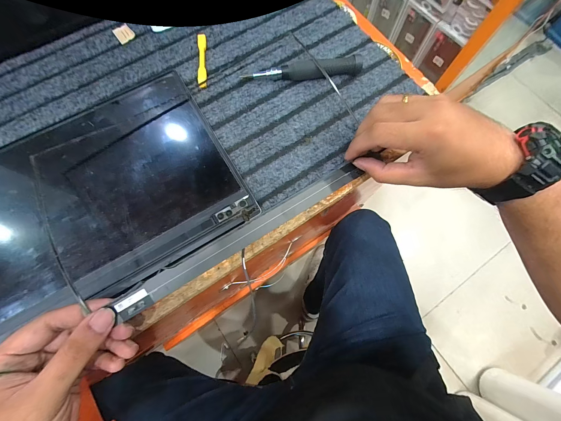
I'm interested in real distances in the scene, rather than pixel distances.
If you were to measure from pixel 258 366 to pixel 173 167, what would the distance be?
48.3 cm

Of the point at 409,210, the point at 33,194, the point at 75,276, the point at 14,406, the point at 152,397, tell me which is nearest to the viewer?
the point at 14,406

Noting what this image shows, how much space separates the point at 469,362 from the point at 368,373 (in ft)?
2.832

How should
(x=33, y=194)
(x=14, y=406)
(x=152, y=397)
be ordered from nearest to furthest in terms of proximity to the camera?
(x=14, y=406), (x=33, y=194), (x=152, y=397)

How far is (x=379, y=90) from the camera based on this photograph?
30.9cm

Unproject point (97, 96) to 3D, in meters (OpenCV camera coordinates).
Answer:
(-0.222, -0.138, 0.303)

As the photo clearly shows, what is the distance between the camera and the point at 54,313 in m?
0.193

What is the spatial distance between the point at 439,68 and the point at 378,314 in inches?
29.67

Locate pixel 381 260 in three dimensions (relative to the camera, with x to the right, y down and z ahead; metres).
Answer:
(0.193, 0.094, 0.477)

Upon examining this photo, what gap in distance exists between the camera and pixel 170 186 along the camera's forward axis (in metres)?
0.266

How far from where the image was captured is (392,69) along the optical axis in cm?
31.7

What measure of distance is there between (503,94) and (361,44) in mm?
1485

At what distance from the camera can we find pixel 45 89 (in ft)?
1.000

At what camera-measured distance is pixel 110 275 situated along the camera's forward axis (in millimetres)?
242

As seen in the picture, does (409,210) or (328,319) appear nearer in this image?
(328,319)

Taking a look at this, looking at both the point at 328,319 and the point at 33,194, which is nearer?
the point at 33,194

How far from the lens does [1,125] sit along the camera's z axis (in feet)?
0.953

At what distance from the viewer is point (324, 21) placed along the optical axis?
0.339 meters

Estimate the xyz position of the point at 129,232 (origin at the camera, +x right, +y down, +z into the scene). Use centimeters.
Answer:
(-15.2, 2.2, 25.2)

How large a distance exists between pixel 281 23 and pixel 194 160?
22.8 centimetres

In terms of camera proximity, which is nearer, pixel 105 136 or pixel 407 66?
pixel 105 136

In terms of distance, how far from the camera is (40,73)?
1.017ft

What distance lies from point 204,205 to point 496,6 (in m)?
0.792
